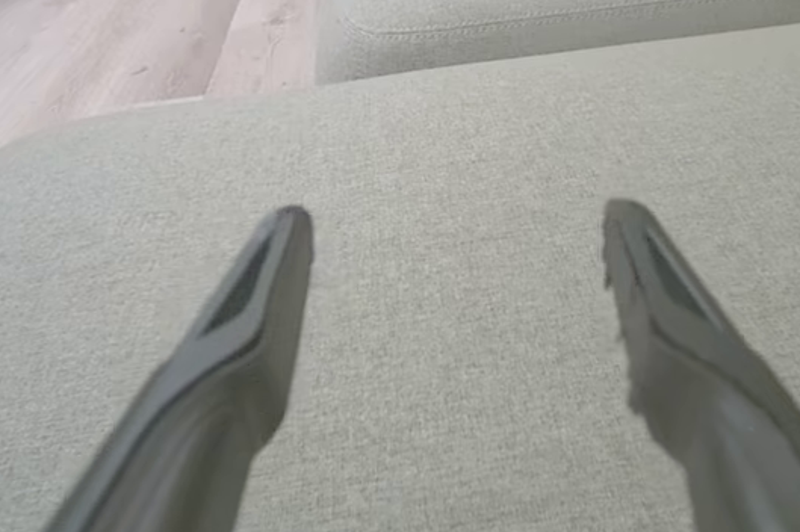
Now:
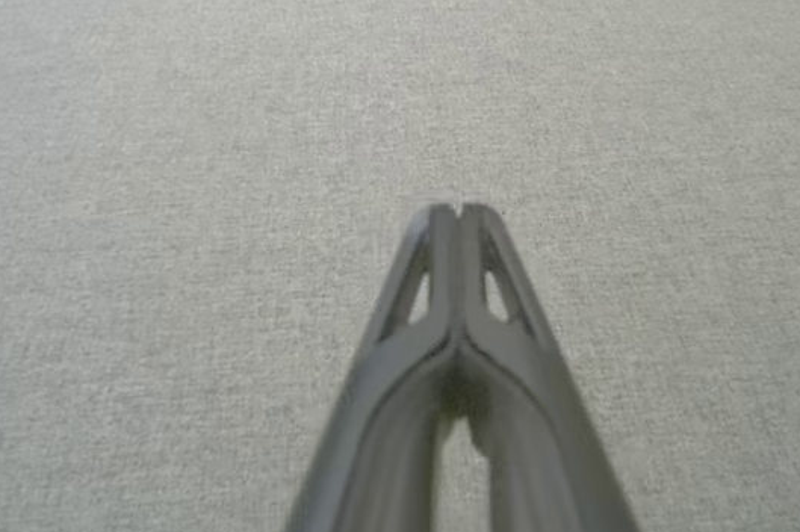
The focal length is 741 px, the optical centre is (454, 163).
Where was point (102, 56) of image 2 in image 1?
[153, 245]
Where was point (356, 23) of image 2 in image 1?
[386, 186]
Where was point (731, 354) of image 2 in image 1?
hidden
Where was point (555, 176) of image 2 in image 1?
[590, 328]
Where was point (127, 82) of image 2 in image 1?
[178, 270]
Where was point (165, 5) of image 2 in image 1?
[208, 185]
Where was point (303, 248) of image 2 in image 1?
[354, 430]
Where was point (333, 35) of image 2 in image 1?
[365, 201]
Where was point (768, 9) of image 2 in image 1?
[780, 127]
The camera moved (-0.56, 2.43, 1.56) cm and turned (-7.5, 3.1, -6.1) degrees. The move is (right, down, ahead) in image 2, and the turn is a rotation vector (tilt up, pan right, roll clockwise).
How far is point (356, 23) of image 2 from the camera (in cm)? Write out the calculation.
Same point in image 1: (386, 186)
Lens distortion: small
Without the rotation = (386, 186) rotated by (7.5, -3.1, 6.1) degrees = (348, 79)
Parallax in y = 79 - 23 = 56 px
Pixels from centre = 79 - 163 = -84 px
Depth = (focal length * move down - pixels from centre * move ahead) / parallax = (741 * 2.43 - (-84) * 1.56) / 56 = (1800.63 - (-131.04)) / 56 = 1931.67 / 56 = 34.5 cm
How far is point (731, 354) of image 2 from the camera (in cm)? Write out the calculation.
Same point in image 1: hidden, so can't triangulate
Depth by eye ~ 21.2 cm
